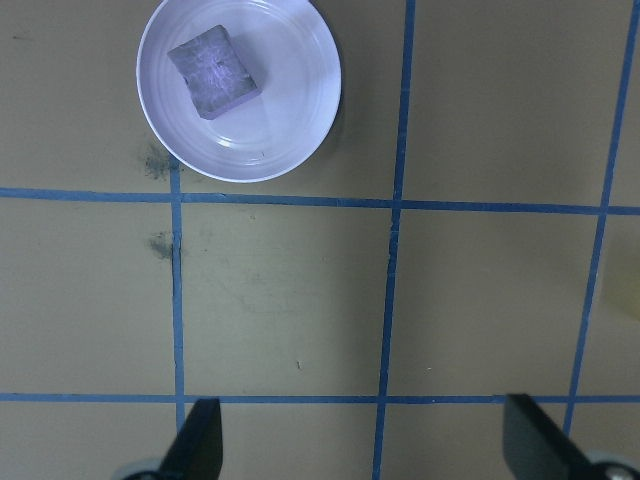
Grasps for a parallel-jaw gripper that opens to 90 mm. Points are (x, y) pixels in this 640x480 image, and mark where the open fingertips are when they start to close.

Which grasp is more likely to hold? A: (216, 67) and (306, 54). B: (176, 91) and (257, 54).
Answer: B

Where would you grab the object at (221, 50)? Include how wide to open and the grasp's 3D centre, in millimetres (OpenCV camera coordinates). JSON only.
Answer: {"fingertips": [[183, 94], [252, 56]], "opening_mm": 76, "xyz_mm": [-104, -156, 446]}

